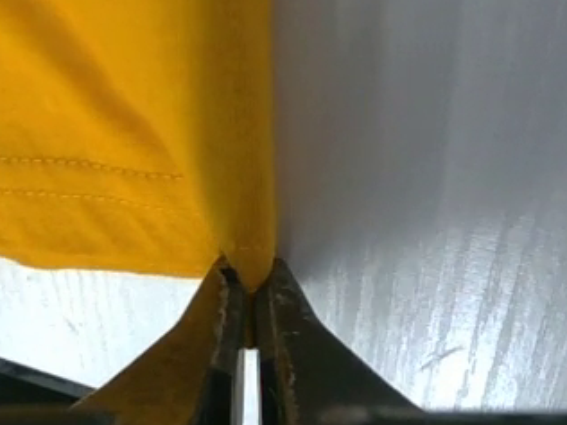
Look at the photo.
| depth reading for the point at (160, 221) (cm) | 15.1 |
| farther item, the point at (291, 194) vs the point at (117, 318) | point at (117, 318) |
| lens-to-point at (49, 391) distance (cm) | 20.9 |
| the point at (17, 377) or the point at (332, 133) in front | point at (332, 133) |
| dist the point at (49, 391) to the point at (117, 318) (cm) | 4.7 |
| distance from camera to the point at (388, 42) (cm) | 11.8 |
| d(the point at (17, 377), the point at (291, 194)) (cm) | 11.3 |
